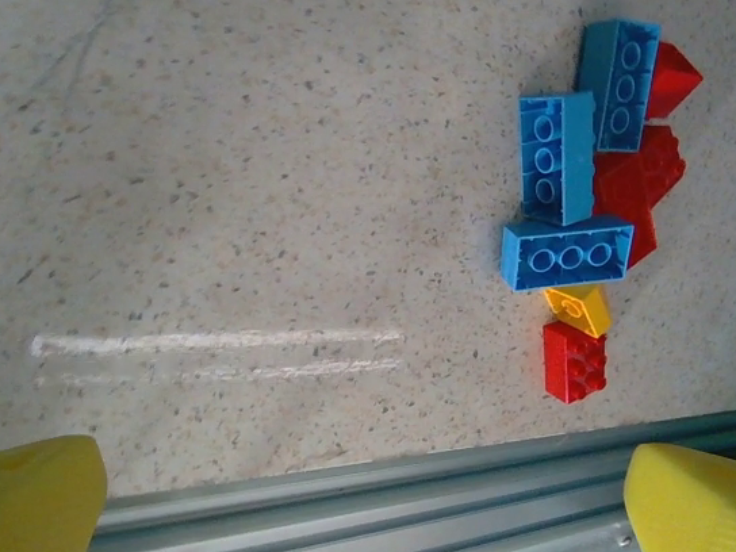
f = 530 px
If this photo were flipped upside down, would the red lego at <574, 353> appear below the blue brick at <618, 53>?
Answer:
No
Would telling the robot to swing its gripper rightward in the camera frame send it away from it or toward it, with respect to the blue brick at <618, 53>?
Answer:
Toward it
